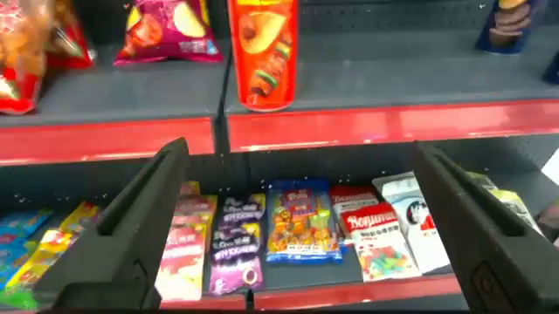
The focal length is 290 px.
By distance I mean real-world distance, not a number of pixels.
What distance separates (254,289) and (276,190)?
246 millimetres

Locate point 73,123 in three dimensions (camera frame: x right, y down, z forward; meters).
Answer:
(-0.221, -0.043, 0.300)

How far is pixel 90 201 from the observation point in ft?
2.46

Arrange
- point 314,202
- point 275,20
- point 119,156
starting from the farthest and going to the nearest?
point 314,202 → point 119,156 → point 275,20

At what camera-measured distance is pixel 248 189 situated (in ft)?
2.54

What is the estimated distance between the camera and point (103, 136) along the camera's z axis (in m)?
0.30

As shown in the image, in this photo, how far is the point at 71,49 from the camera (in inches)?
16.98

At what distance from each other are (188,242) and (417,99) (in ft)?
1.72

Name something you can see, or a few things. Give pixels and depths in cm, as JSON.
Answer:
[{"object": "red can", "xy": [262, 52], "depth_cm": 27.3}]

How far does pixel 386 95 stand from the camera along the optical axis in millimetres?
327

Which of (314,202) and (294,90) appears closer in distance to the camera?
(294,90)

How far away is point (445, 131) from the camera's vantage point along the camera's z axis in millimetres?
327

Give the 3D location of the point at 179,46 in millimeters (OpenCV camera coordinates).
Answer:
(-153, -178, 427)

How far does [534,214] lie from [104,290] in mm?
942

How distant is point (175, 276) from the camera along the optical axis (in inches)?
22.80

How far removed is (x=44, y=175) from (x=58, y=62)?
392mm

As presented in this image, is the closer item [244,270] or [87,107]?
[87,107]

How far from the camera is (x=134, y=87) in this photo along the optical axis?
0.37 metres
